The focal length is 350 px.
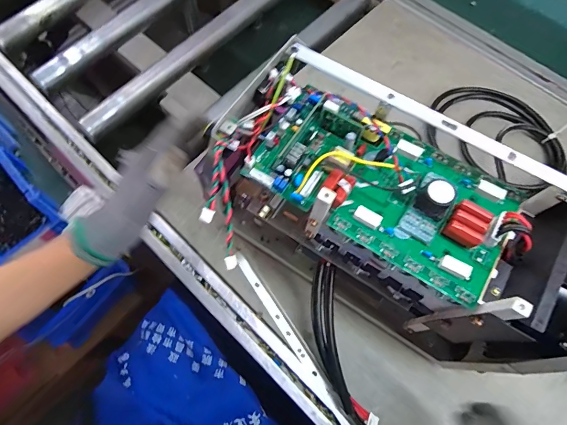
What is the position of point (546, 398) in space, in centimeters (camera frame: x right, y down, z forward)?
(32.2, 22.9, 46.7)

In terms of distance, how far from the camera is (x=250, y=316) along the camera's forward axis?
18.84 inches

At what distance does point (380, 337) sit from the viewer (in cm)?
48.6

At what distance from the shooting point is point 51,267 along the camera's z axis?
320mm

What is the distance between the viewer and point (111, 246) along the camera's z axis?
31.9cm

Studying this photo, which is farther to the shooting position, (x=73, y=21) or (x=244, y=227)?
(x=73, y=21)

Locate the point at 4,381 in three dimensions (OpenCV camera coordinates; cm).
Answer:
(-58.2, 35.3, 69.3)

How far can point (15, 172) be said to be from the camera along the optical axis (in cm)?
42.3

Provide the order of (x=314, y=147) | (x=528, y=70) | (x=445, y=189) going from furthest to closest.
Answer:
(x=528, y=70)
(x=314, y=147)
(x=445, y=189)

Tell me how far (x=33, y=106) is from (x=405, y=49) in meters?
0.664

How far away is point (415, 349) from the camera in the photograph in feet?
1.538

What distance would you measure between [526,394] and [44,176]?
0.743 m

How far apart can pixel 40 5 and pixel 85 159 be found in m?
0.416

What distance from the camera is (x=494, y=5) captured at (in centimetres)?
72.0

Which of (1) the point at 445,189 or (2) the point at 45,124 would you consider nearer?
(1) the point at 445,189

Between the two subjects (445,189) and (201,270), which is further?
(201,270)

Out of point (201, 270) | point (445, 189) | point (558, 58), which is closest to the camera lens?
point (445, 189)

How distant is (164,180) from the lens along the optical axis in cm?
28.6

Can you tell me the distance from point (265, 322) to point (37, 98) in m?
0.560

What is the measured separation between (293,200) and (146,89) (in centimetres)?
46.8

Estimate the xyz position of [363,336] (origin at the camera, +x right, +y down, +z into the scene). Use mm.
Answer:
(106, 167, 489)

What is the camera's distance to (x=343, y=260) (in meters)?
0.387

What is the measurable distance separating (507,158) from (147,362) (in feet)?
1.706
